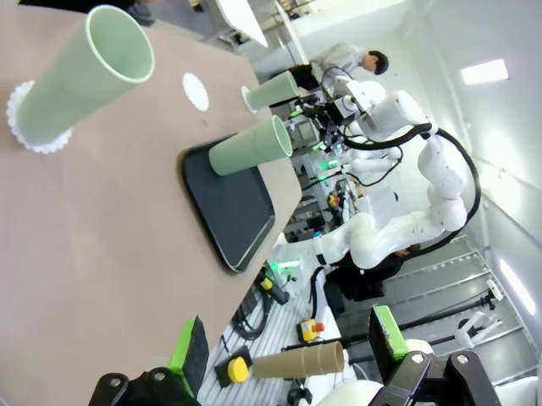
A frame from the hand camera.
To grasp the placed cup located at (264, 143), the gripper must open about 2.8 in.
Measured end to end, the placed cup located at (264, 143) is approximately 6.8 in.
The distance between the camera and the placed cup located at (264, 143) comes out to 22.4 in.
